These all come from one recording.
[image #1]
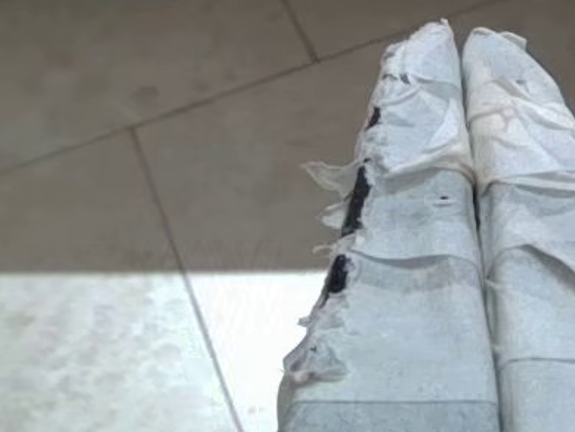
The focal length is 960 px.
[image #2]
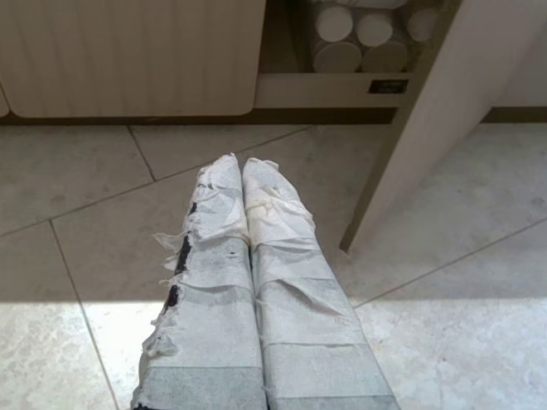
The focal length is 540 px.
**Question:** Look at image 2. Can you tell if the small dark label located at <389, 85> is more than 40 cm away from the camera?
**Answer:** yes

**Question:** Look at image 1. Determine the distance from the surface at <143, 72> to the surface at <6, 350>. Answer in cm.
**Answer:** 29.9 cm

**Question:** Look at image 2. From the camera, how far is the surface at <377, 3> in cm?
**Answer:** 88.9 cm

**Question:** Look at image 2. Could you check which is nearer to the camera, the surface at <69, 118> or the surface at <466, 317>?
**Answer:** the surface at <466, 317>

